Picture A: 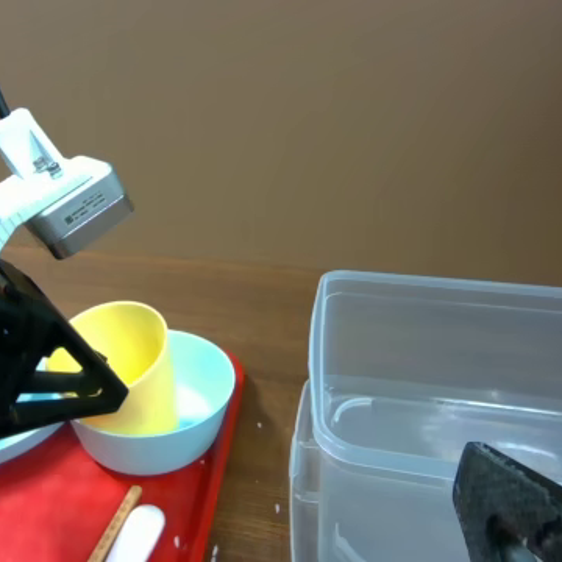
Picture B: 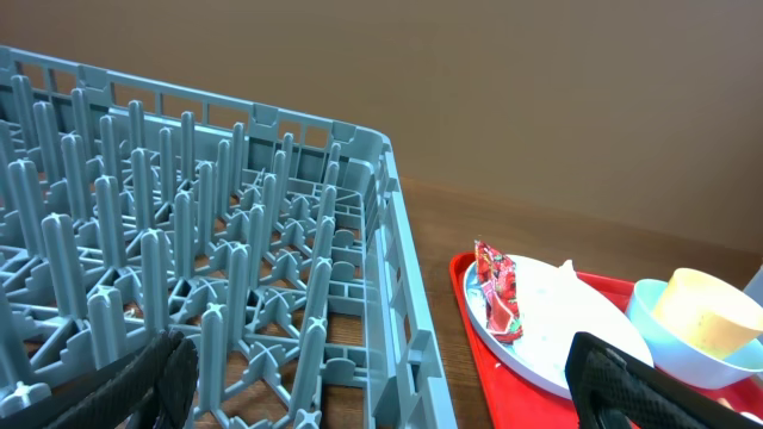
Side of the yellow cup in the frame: right.
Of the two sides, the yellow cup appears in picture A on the left.
